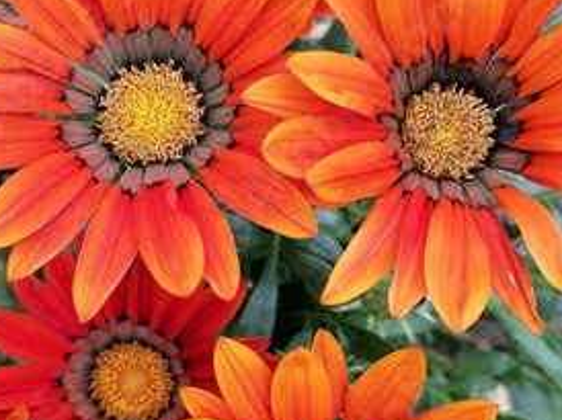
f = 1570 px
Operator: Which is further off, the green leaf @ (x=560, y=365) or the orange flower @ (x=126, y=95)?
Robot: The green leaf.
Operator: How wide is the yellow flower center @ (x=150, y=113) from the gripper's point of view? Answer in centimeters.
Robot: Approx. 2.1 centimeters.
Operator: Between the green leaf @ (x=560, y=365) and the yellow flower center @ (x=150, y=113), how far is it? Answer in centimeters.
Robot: Approx. 11.2 centimeters.
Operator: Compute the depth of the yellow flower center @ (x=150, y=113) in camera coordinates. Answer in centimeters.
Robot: Approx. 29.6 centimeters.
